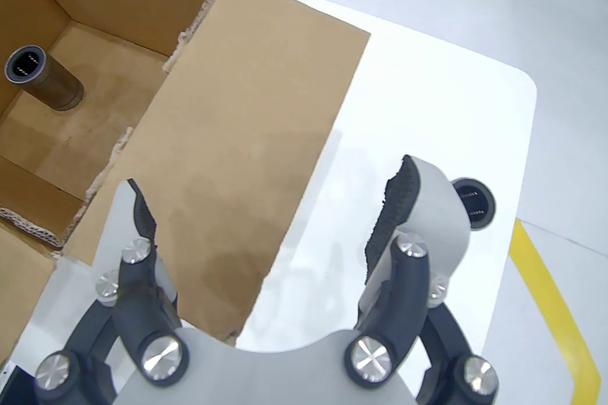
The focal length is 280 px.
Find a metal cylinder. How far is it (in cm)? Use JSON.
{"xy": [31, 69], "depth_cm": 31.9}
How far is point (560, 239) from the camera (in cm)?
86.6
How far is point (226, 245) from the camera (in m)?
0.16
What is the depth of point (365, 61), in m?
0.38
